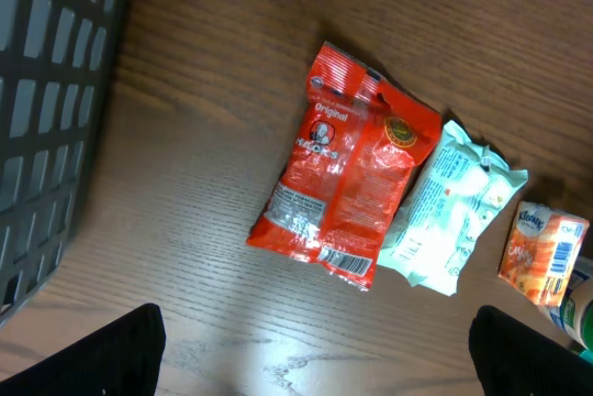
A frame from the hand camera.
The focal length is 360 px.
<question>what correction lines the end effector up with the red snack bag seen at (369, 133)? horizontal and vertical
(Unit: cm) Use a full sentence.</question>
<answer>The alignment correction needed for the red snack bag in the gripper frame is 4.1 centimetres to the right and 0.0 centimetres up.</answer>
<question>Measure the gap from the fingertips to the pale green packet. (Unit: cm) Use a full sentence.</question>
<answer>The pale green packet is located 22.9 centimetres from the end effector's fingertips.</answer>
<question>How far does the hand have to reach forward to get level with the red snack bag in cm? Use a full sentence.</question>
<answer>Counting only the direction the gripper points, the red snack bag is ahead of the jaw tips by 18.3 centimetres.</answer>
